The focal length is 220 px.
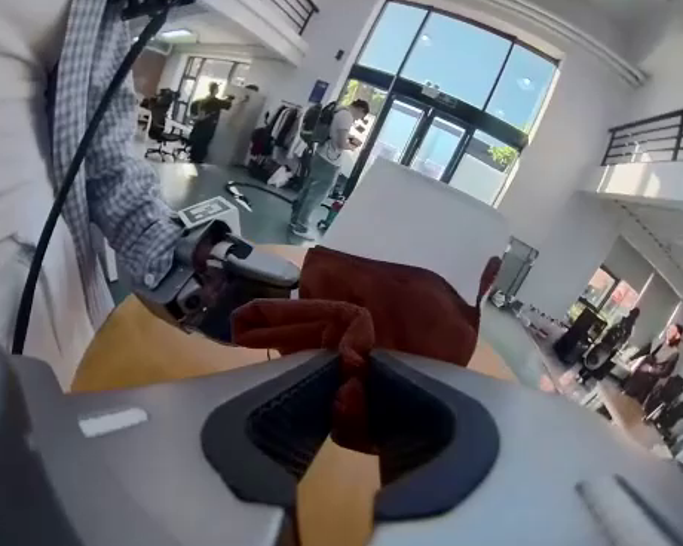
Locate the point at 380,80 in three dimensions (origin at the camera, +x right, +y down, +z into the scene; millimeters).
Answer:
(658, -3399, 3066)

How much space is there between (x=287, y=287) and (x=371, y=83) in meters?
4.528

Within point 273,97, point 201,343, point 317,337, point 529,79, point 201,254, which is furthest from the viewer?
point 273,97

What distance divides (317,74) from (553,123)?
4.156 metres

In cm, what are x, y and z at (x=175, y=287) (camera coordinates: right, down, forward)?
(-16.0, 1.8, 19.4)

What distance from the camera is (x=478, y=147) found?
115.99 inches

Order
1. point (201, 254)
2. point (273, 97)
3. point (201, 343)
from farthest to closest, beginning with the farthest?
1. point (273, 97)
2. point (201, 343)
3. point (201, 254)

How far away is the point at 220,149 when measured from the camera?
372.6cm

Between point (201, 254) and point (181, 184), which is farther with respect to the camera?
point (181, 184)

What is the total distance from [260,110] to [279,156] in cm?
116.9

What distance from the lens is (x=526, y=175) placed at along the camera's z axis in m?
2.585

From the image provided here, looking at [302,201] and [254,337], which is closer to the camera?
[254,337]

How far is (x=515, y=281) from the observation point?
120.69 inches

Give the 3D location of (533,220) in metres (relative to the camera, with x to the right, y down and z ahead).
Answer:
(3.027, -0.746, 2.744)

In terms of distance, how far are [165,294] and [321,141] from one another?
2367mm

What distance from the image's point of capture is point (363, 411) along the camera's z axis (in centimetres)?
10.5

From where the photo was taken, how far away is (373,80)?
10.202 ft

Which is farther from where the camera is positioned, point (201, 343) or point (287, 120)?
point (287, 120)

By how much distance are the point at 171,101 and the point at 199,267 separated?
5417mm

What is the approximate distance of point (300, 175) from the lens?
3.846 m

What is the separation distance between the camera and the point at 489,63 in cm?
226.5

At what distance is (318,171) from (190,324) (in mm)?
2268

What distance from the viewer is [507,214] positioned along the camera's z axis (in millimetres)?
2894
